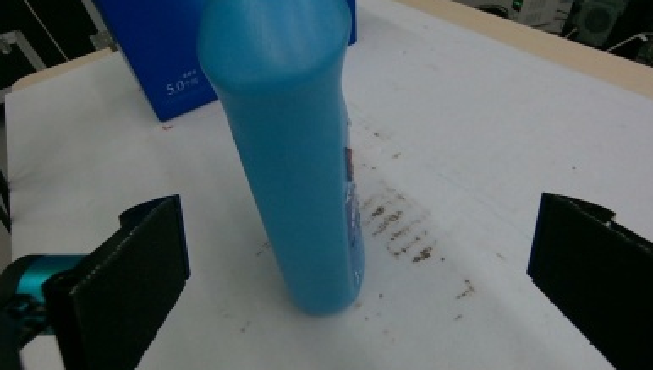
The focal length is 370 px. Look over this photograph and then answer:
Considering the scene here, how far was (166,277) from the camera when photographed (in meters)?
0.082

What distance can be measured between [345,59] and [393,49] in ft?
0.185

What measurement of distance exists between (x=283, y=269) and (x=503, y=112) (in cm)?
25.2

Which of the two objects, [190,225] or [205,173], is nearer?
[190,225]

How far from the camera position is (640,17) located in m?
1.296

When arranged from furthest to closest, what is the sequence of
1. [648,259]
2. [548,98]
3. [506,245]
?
[548,98] → [506,245] → [648,259]

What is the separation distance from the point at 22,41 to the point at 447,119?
6.214 feet

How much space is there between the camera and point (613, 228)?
7.3 cm

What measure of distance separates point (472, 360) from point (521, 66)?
30.3cm

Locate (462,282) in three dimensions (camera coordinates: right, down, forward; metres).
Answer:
(0.081, 0.059, 0.221)

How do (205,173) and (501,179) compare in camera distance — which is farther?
(205,173)

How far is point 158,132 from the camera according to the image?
14.05 inches

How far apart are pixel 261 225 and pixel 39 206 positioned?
7.73 inches

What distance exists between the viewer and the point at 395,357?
19.6cm

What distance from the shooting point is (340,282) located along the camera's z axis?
19.0 centimetres

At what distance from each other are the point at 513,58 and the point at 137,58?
369mm

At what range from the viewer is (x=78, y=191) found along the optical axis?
30.8 centimetres

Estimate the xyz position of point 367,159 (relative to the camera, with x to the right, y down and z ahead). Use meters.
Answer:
(0.034, -0.021, 0.301)

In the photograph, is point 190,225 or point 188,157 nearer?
point 190,225

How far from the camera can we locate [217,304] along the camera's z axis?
22.5 centimetres

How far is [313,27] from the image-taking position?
0.348ft

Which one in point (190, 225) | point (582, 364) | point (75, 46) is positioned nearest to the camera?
point (582, 364)

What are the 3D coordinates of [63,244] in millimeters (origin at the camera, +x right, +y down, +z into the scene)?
(-198, 45, 269)
